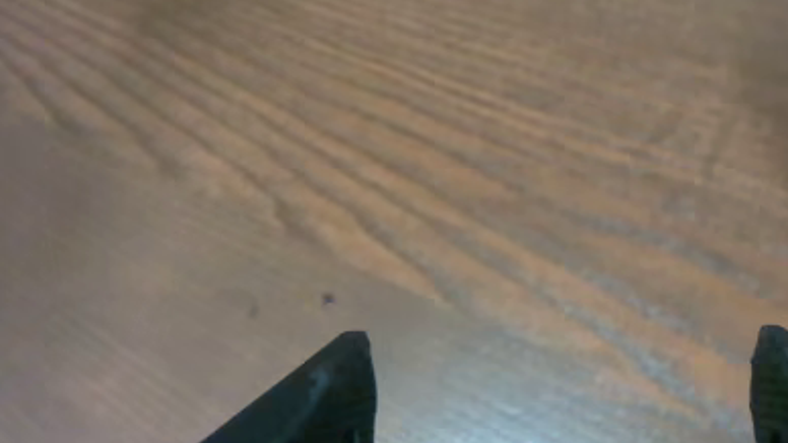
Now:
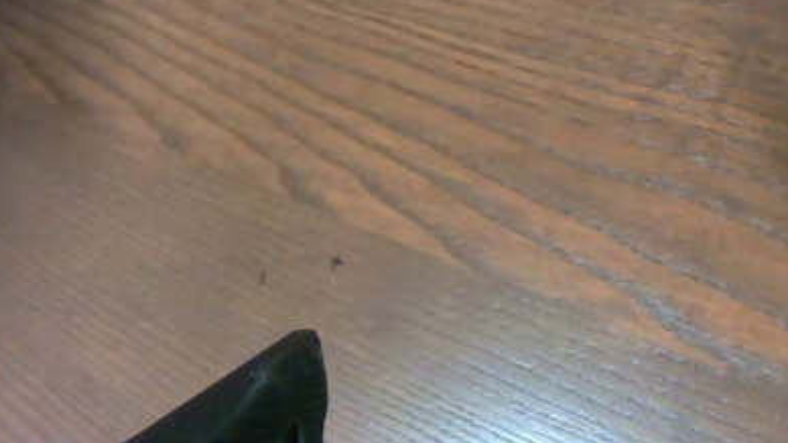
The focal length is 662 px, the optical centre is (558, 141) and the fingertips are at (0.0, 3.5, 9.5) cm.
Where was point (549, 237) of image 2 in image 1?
[540, 285]
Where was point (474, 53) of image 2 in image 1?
[474, 100]
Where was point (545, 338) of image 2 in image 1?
[531, 385]
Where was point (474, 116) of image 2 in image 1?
[472, 162]
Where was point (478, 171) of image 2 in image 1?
[473, 216]
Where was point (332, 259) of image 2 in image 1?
[323, 296]
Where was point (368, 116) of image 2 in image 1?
[367, 156]
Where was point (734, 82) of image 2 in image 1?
[725, 142]
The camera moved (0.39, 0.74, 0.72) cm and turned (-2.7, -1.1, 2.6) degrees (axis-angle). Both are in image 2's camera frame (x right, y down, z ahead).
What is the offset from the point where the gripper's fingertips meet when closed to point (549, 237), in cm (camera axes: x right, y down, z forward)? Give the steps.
Match in image 1: (540, 285)
Lens distortion: small
Corrected for the turn = (540, 285) rotated by (2.7, 1.1, -2.6) degrees = (559, 253)
Parallax in y = 253 − 237 = 16 px
Pixels from centre = 253 − 141 = 112 px
Depth = (focal length × move down − pixels from centre × move ahead) / parallax = (662 × 0.74 − 112 × 0.72) / 16 = (489.88 − 80.64) / 16 = 409.24 / 16 = 25.6 cm
Right of the camera = (x − centre x) × depth / focal length = (549 − 558) × 25.6 / 662 = -0.3 cm
Down from the camera = (y − centre y) × depth / focal length = (237 − 141) × 25.6 / 662 = 3.7 cm
From the fingertips = (right, down, depth) − fingertips = (-0.3, 3.7, 25.6) − (0.0, 3.5, 9.5) = (-0.3, 0.2, 16.1) cm
Between the fingers? no
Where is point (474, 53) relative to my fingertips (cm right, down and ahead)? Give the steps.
Match in image 1: (474, 100)
Lens distortion: small
Corrected for the turn = (474, 100) rotated by (2.7, 1.1, -2.6) degrees = (484, 72)
Parallax in y = 72 − 53 = 19 px
Pixels from centre = 72 − 141 = -69 px
Depth = (focal length × move down − pixels from centre × move ahead) / parallax = (662 × 0.74 − (-69) × 0.72) / 19 = (489.88 − (-49.68)) / 19 = 539.56 / 19 = 28.4 cm
Right of the camera = (x − centre x) × depth / focal length = (474 − 558) × 28.4 / 662 = -3.6 cm
Down from the camera = (y − centre y) × depth / focal length = (53 − 141) × 28.4 / 662 = -3.8 cm
From the fingertips = (right, down, depth) − fingertips = (-3.6, -3.8, 28.4) − (0.0, 3.5, 9.5) = (-3.6, -7.3, 18.9) cm
Between the fingers? no
